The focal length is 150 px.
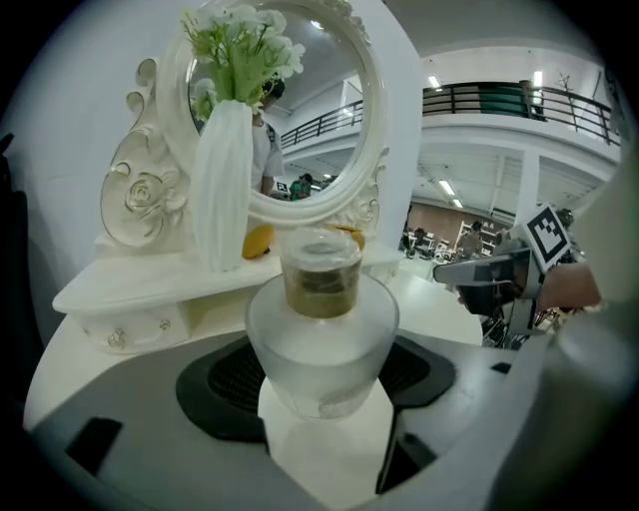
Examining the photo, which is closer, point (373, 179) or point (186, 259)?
point (186, 259)

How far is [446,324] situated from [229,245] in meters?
0.458

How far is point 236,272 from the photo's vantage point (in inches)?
7.22

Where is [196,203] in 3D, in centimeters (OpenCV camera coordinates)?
(-13.5, -5.7, 13.3)

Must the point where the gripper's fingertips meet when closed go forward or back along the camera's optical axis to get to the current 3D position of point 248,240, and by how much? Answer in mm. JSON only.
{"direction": "forward", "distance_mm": 135}

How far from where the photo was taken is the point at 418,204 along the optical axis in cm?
493.2

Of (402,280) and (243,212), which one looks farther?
(402,280)

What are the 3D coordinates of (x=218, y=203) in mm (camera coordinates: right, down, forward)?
(-110, -56, 141)

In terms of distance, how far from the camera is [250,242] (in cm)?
24.1

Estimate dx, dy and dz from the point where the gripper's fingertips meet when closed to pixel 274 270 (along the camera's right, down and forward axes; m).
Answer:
(-0.074, -0.030, 0.101)

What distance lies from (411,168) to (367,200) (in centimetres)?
41.8

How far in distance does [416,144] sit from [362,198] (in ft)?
1.782

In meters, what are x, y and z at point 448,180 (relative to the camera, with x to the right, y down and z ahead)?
(3.613, -2.098, 3.191)

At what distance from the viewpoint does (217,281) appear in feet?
0.516

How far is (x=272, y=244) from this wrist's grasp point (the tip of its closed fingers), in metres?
0.218

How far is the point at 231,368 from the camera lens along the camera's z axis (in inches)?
2.66

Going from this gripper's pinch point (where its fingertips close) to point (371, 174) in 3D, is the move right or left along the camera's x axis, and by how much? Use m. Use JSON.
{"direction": "right", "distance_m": 0.146}

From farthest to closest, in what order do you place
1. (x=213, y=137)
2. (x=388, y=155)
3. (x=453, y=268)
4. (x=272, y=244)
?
(x=388, y=155) > (x=272, y=244) > (x=453, y=268) > (x=213, y=137)

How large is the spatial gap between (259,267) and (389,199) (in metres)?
0.543

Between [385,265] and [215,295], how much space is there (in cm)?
40.5

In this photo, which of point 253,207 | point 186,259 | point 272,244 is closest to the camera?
point 186,259

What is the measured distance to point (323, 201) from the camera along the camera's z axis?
332mm

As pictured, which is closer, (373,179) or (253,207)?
(253,207)

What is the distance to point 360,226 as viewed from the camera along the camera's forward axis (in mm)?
445

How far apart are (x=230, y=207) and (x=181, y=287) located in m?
0.107

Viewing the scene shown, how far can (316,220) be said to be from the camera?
0.335 meters

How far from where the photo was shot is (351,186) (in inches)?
14.20
